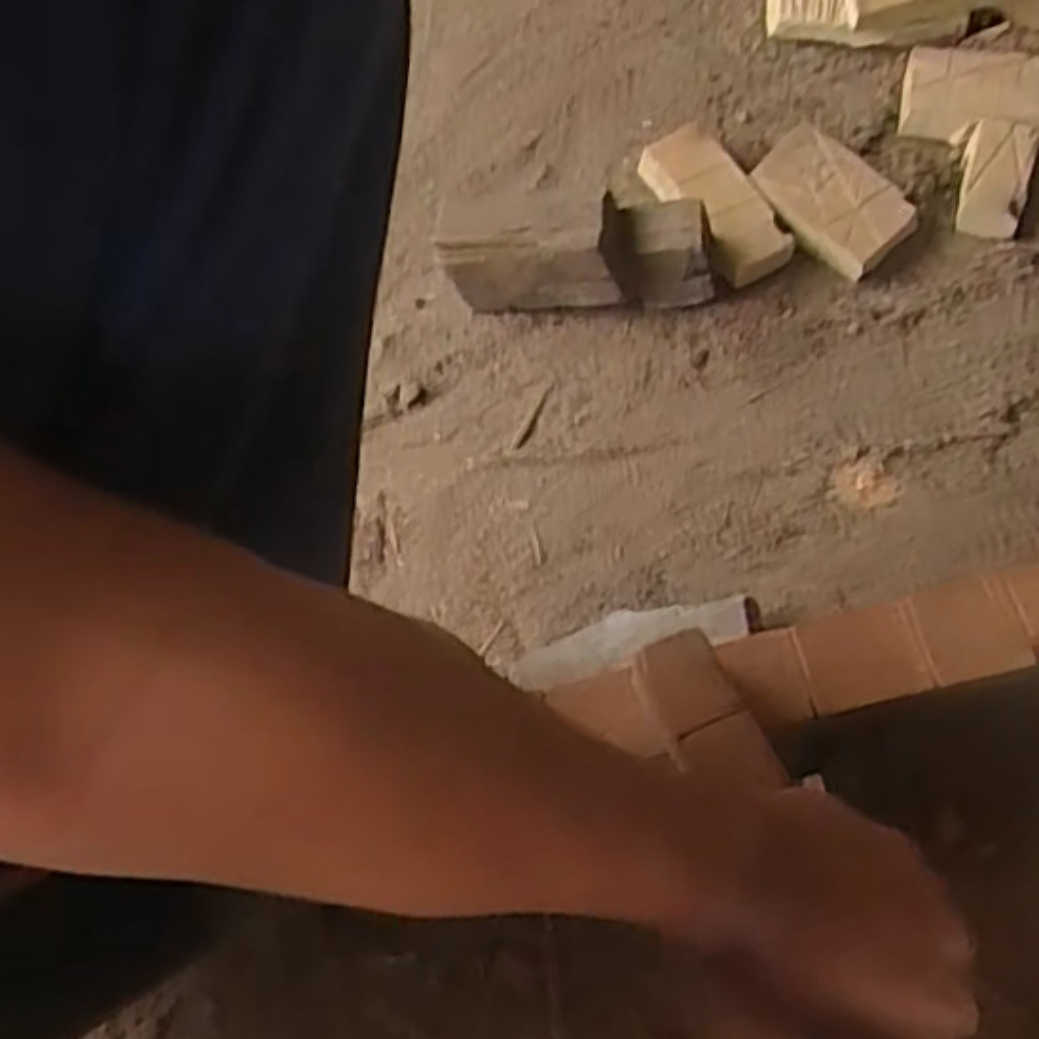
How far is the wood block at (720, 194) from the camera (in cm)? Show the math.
Endpoints: (659, 138), (770, 275)
Physical size ≈ 10.3 cm
Apparent size = √((770 − 659)² + (275 − 138)²) = 176 px
Focal length ≈ 1100 px
Depth = focal length × physical size ÷ apparent size = 1100 × 10.3 ÷ 176 = 64.4 cm
